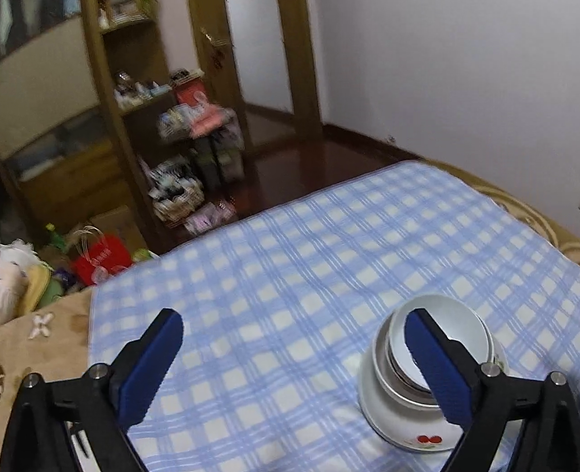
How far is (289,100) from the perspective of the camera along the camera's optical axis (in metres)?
2.094

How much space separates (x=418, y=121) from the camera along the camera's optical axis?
1.457 meters

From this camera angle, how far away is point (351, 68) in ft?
5.664

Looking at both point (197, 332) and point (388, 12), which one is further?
point (388, 12)

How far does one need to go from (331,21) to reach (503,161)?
1553 millimetres

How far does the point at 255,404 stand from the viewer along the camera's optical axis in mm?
298

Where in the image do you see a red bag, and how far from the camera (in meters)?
(102, 257), 0.891 meters

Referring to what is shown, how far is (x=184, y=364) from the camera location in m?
0.356

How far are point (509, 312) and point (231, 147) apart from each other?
1.629 metres

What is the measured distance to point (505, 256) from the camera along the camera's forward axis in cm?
39.4

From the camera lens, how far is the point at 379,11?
1235 millimetres

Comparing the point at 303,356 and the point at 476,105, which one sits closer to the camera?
the point at 303,356

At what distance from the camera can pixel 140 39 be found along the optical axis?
1056 mm

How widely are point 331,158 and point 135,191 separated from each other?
4.381 feet

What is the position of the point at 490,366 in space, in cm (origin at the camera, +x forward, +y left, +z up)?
(6.2, -6.1, -4.0)

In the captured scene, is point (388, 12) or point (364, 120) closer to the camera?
point (388, 12)

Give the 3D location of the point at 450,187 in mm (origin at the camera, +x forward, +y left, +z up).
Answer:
(584, -387, 116)

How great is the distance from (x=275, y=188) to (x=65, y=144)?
1.263 metres
